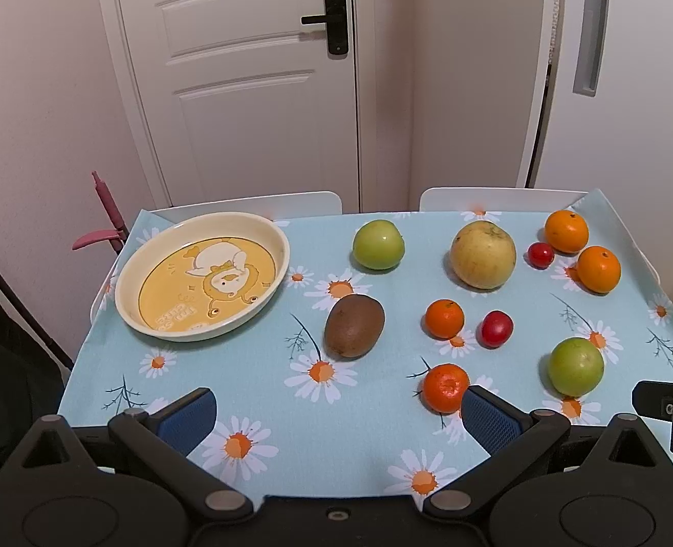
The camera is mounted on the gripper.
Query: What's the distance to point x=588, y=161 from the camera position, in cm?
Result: about 51.7 centimetres
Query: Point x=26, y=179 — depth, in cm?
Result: about 68.1 centimetres
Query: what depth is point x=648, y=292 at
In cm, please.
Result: about 35.5 centimetres
